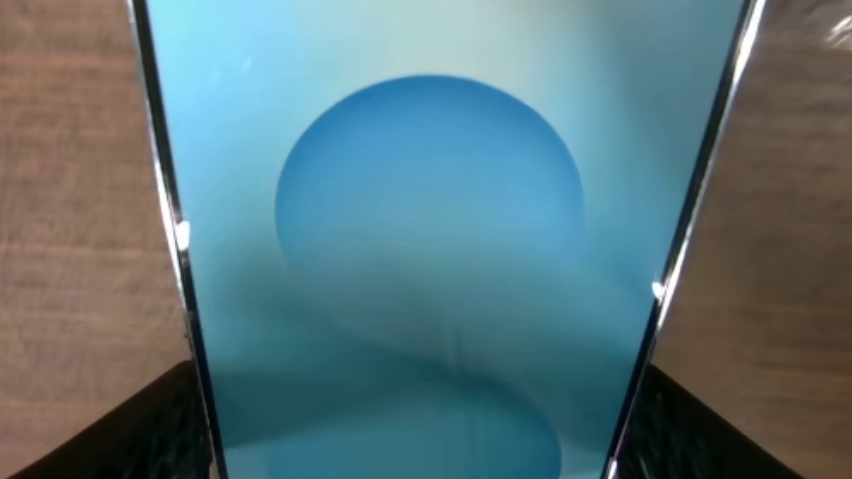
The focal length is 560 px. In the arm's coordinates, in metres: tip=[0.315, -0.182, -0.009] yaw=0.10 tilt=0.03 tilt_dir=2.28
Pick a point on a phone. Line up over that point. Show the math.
Phone: at (444, 55)
Spot straight below the gripper: (410, 392)
Offset right in the picture ~ 0.004 m
Offset up in the picture ~ 0.058 m
Picture right, in the arm's axes = (cos(yaw), sin(yaw)) = (cos(0.10), sin(0.10)) = (0.995, 0.100)
Picture up, in the arm's axes = (-sin(yaw), cos(yaw)) = (-0.100, 0.995)
Move = offset right * picture right + offset up * picture up = 0.004 * (0.995, 0.100) + 0.058 * (-0.100, 0.995) = (-0.002, 0.058) m
Target = tip + move = (0.315, -0.182) + (-0.002, 0.058) = (0.313, -0.124) m
Distance to move = sqrt((-0.002)**2 + 0.058**2) = 0.058 m
Lined up before moving (within 0.02 m)? 0.058 >= 0.02, so no
